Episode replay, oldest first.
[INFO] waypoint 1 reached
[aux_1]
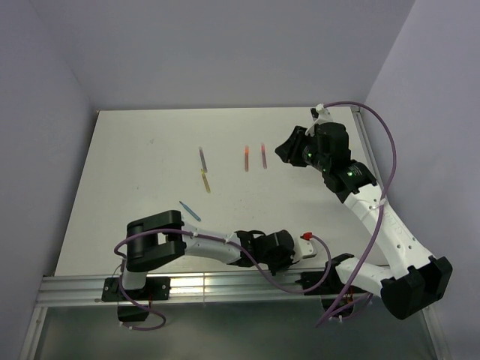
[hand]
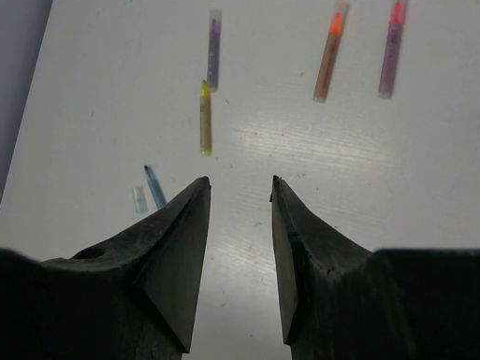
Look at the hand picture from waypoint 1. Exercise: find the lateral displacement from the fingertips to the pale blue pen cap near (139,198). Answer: Maybe 162 mm left.
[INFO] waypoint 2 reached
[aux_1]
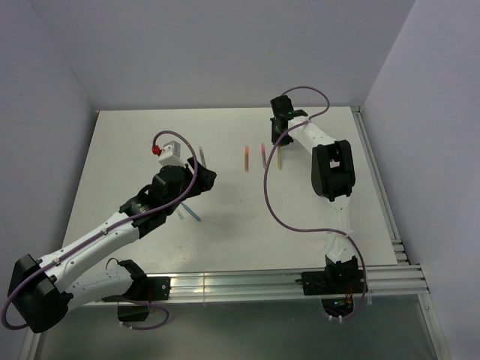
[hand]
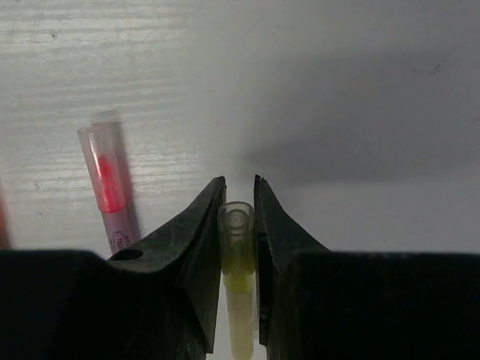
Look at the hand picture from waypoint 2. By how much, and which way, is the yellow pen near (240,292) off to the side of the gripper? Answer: It comes to 1 mm right.
